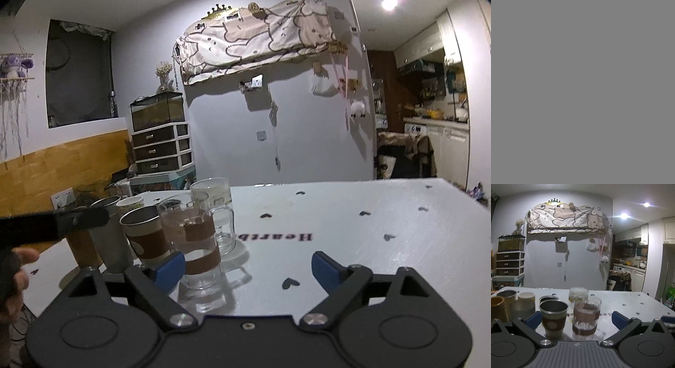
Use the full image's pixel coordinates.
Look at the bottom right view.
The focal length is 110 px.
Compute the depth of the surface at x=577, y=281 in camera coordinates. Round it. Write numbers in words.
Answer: one hundred forty-one centimetres
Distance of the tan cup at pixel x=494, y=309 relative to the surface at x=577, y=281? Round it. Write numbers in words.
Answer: one hundred twenty-three centimetres
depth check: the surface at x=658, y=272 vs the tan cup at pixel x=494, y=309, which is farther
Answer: the surface at x=658, y=272
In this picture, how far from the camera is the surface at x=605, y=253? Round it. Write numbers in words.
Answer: one hundred thirty-nine centimetres
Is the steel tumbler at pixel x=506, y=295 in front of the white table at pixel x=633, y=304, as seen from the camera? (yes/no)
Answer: yes
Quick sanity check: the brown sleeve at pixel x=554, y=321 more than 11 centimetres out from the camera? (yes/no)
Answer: yes
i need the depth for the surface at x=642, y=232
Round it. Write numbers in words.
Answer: two hundred six centimetres
